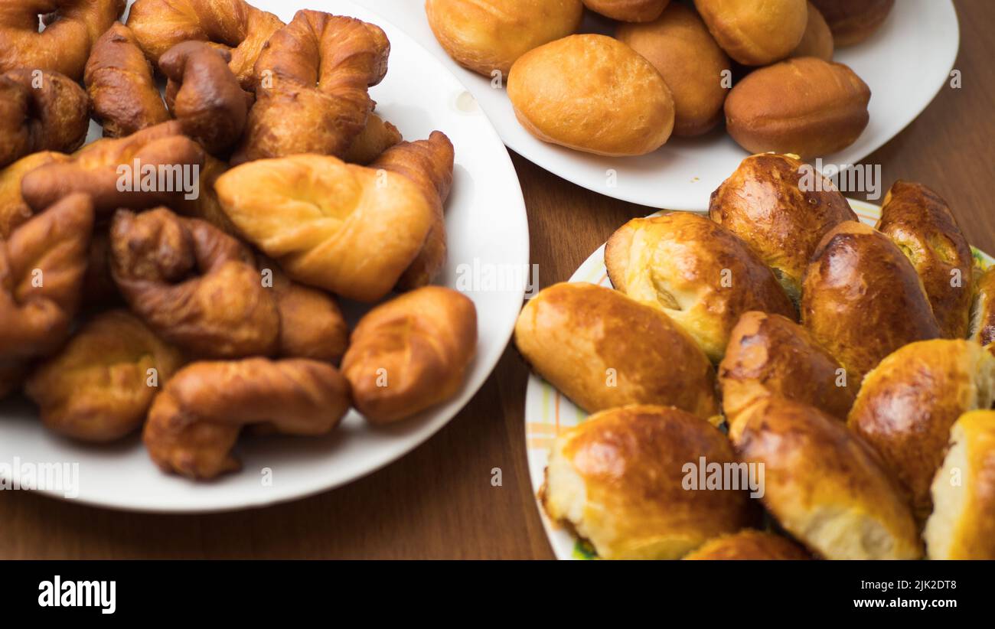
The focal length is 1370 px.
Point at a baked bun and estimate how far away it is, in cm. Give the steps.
Position in the image: (641, 483)
Edge pixels: (547, 470), (755, 505)
Size in pixels = sqrt((755 - 547)^2 + (505 - 470)^2) = 211 px
True size ≈ 8.4 cm
Distance = focal length * true size / size in pixels = 1370 * 8.4 / 211 = 54.5 cm
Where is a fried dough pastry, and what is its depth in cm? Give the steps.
Position in the image: (329, 221)
Edge pixels: (214, 187), (421, 247)
Size in pixels = sqrt((421 - 214)^2 + (247 - 187)^2) = 216 px
True size ≈ 9.2 cm
Distance = focal length * true size / size in pixels = 1370 * 9.2 / 216 = 58.4 cm
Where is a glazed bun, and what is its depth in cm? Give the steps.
Position in the image: (614, 350)
Edge pixels: (518, 317), (713, 390)
Size in pixels = sqrt((713 - 518)^2 + (390 - 317)^2) = 208 px
True size ≈ 9.1 cm
Distance = focal length * true size / size in pixels = 1370 * 9.1 / 208 = 59.9 cm
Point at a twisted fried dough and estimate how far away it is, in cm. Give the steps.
Position in the image: (237, 404)
Edge pixels: (143, 436), (344, 380)
Size in pixels = sqrt((344 - 143)^2 + (436 - 380)^2) = 209 px
True size ≈ 8.2 cm
Distance = focal length * true size / size in pixels = 1370 * 8.2 / 209 = 53.8 cm
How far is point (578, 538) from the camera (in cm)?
56.4
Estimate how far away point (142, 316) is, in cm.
54.9
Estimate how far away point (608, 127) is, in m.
0.722
